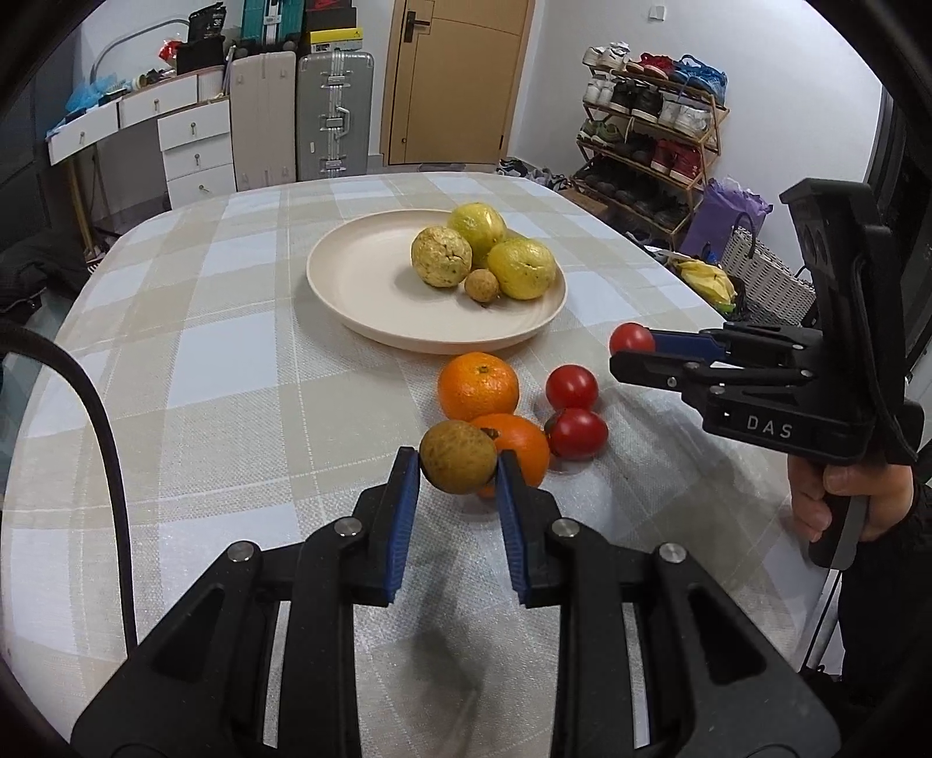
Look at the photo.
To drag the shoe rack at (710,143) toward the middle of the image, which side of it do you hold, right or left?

Left.

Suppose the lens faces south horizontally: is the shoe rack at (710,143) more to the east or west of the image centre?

West.

